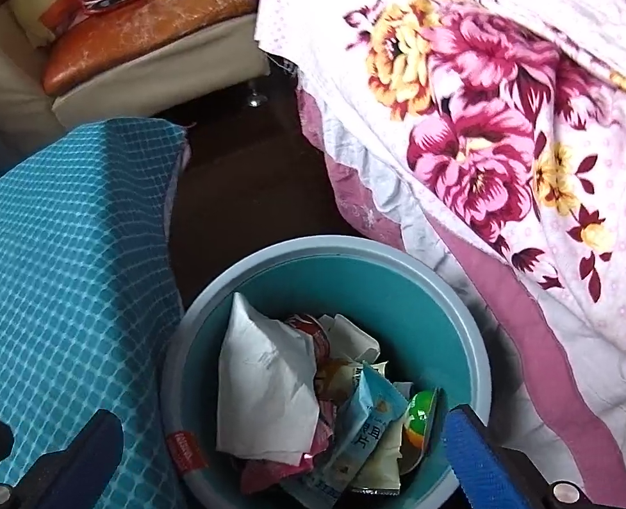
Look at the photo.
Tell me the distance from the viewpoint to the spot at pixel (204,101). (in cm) Roughly 125.8 centimetres.
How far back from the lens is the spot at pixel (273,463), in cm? About 25.7 centimetres.
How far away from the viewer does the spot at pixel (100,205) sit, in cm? It's 31.4 centimetres away.
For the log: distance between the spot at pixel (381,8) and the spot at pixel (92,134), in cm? About 34.8 centimetres.
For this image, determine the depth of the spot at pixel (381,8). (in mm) I'd estimate 347 millimetres.
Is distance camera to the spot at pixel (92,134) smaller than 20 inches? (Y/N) Y
